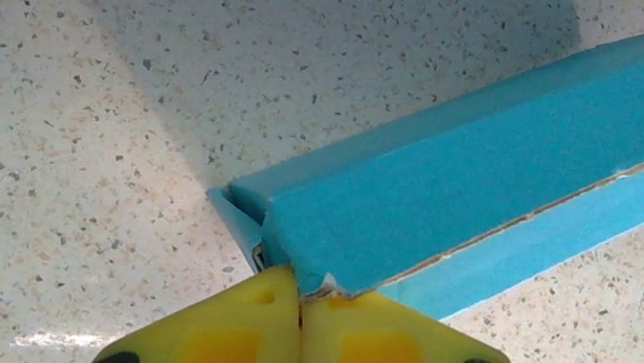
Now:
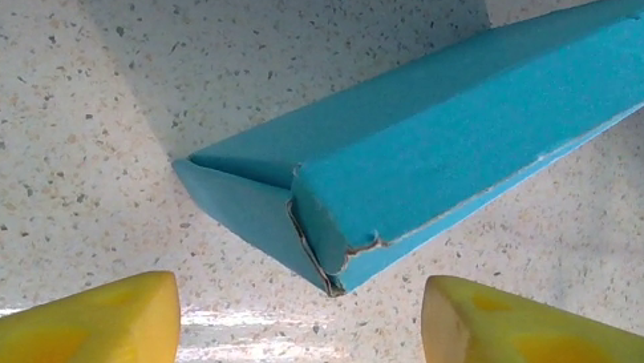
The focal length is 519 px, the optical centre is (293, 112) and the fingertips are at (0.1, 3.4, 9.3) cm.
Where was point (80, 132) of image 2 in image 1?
[111, 174]
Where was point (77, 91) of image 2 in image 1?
[106, 131]
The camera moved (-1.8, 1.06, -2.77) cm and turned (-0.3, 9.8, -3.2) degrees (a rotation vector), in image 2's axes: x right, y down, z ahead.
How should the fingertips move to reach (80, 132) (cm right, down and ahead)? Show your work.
Match in image 1: (111, 174)
Lens distortion: small
Without the rotation = (111, 174) rotated by (0.3, -9.8, 3.2) degrees = (1, 162)
Parallax in x = 1 - 80 = -79 px
Pixels from centre = 1 - 293 = -292 px
Depth = (focal length · move right - pixels from centre · move ahead) / parallax = (519 · (-1.8) - (-292) · (-2.77)) / (-79) = (-934.2 - 808.84) / (-79) = -1743.04 / (-79) = 22.1 cm
Right of the camera = (x - centre x) · depth / focal length = (80 - 293) · 22.1 / 519 = -9.1 cm
Down from the camera = (y - centre y) · depth / focal length = (132 - 112) · 22.1 / 519 = 0.9 cm
From the fingertips = (right, down, depth) - fingertips = (-9.1, 0.9, 22.1) - (0.1, 3.4, 9.3) = (-9.2, -2.5, 12.8) cm
Would closing now pinch that exact spot? no
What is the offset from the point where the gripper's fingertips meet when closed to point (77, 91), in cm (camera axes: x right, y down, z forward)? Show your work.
Match in image 1: (106, 131)
Lens distortion: small
Without the rotation = (106, 131) rotated by (0.3, -9.8, 3.2) degrees = (-3, 116)
Parallax in x = -3 - 77 = -80 px
Pixels from centre = -3 - 293 = -296 px
Depth = (focal length · move right - pixels from centre · move ahead) / parallax = (519 · (-1.8) - (-296) · (-2.77)) / (-80) = (-934.2 - 819.92) / (-80) = -1754.12 / (-80) = 21.9 cm
Right of the camera = (x - centre x) · depth / focal length = (77 - 293) · 21.9 / 519 = -9.1 cm
Down from the camera = (y - centre y) · depth / focal length = (91 - 112) · 21.9 / 519 = -0.9 cm
From the fingertips = (right, down, depth) - fingertips = (-9.1, -0.9, 21.9) - (0.1, 3.4, 9.3) = (-9.2, -4.3, 12.6) cm
Would closing now pinch that exact spot? no
